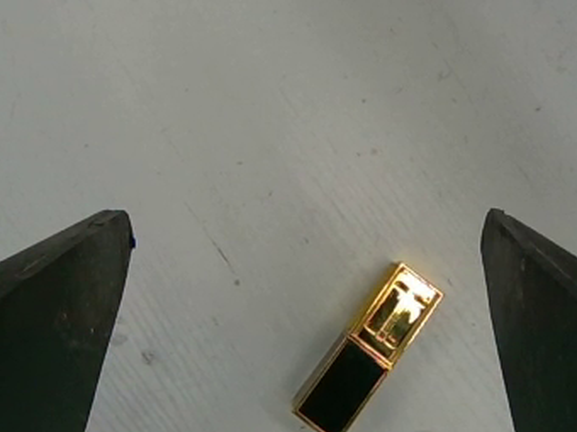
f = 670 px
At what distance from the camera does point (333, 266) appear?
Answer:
about 29.4 cm
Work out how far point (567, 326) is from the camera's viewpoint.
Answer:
about 9.9 cm
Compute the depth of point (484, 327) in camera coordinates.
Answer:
about 29.3 cm
